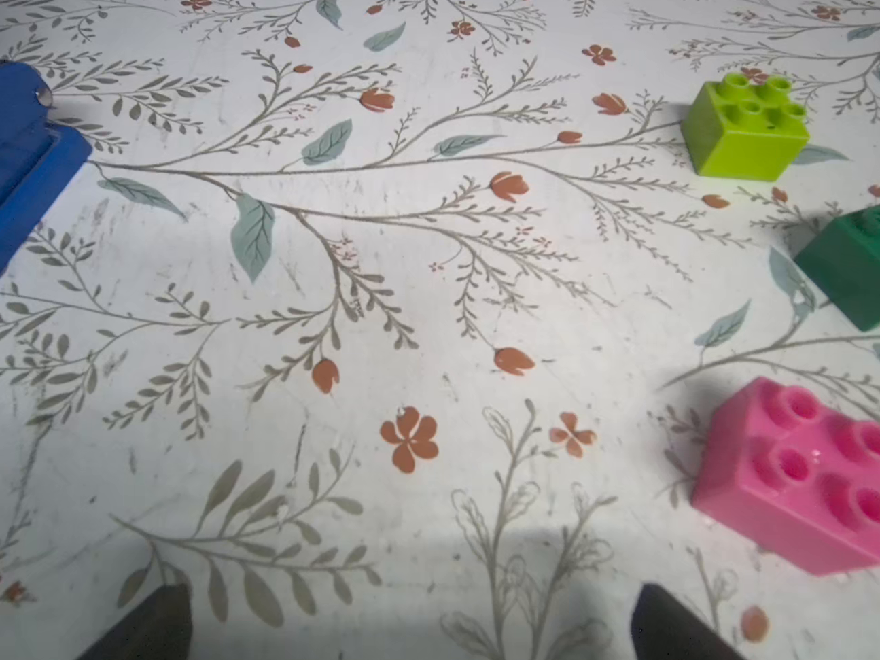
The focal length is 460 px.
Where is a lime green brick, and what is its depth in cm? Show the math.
Location: (743, 126)
Opposite edges: (741, 179), (749, 80)
Size in pixels = √((749 - 741)² + (179 - 80)²) = 99 px
Physical size ≈ 3.7 cm
Distance = focal length · physical size / size in pixels = 460 · 3.7 / 99 = 17.2 cm
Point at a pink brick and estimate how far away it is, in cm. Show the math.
Location: (794, 482)
Opposite edges: (771, 551), (837, 412)
Size in pixels = √((837 - 771)² + (551 - 412)²) = 154 px
Physical size ≈ 3.6 cm
Distance = focal length · physical size / size in pixels = 460 · 3.6 / 154 = 10.8 cm
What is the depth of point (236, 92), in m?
0.205
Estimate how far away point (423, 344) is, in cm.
14.1
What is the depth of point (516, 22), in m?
0.243
